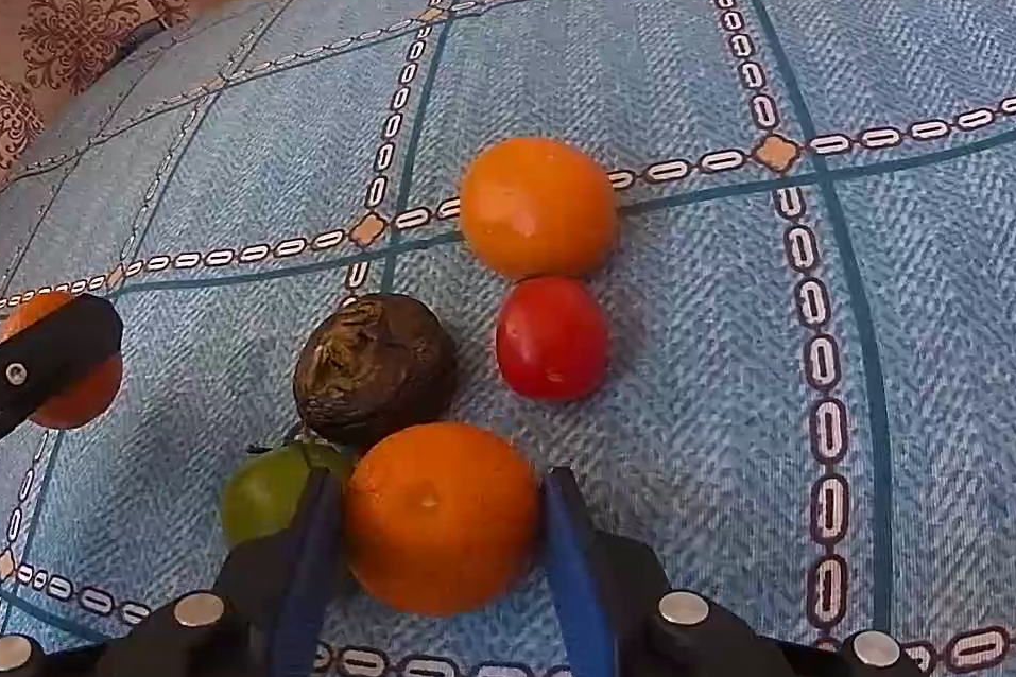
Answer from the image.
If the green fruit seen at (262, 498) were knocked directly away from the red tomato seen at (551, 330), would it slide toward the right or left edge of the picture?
left
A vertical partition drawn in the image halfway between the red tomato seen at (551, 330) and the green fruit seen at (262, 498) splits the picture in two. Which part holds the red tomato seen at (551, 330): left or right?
right
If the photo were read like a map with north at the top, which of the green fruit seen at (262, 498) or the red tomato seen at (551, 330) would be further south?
the green fruit
